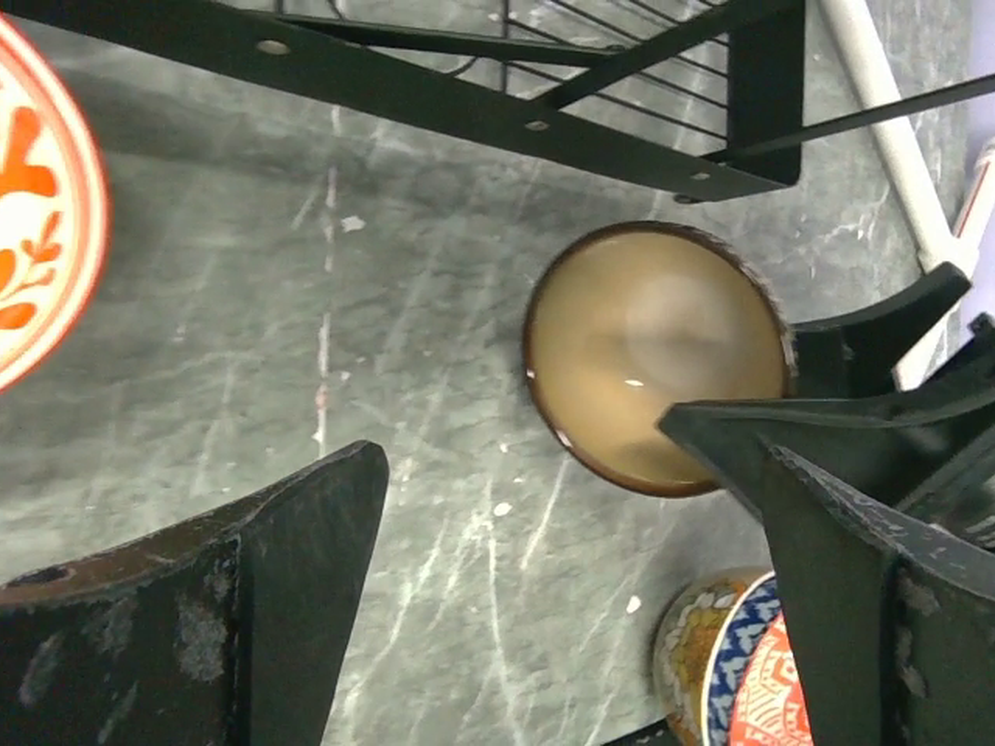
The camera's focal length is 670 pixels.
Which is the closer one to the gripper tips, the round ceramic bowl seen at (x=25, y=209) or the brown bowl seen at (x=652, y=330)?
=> The brown bowl
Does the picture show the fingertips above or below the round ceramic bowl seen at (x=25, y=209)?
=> Below
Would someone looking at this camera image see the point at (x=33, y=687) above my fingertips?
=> No
